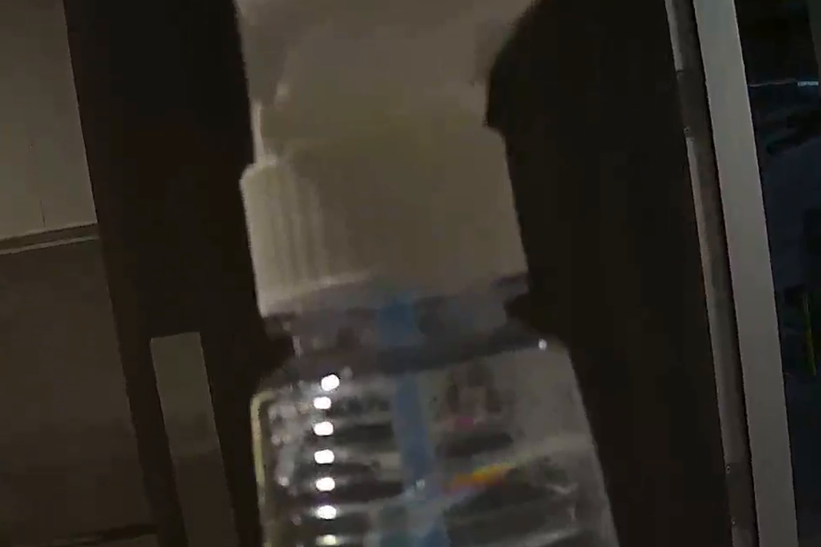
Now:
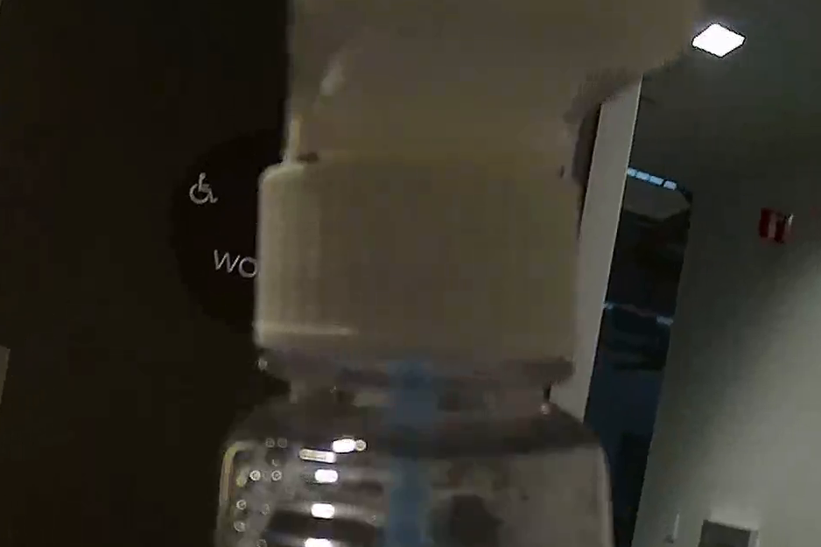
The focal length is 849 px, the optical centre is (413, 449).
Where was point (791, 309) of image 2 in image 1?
out of view
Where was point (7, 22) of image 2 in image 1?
[79, 36]
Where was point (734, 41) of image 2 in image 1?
out of view
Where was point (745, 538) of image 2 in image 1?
out of view
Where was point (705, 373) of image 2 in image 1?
out of view
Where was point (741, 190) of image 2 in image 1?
out of view
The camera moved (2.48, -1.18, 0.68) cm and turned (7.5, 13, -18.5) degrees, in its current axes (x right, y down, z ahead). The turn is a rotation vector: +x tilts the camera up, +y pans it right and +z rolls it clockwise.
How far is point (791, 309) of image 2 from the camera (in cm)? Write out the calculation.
Match in image 1: out of view, so can't triangulate
Depth ≈ 318.8 cm
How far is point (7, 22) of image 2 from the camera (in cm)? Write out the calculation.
Match in image 1: (79, 36)
Lens distortion: too large to triangulate
Depth ≈ 111.3 cm
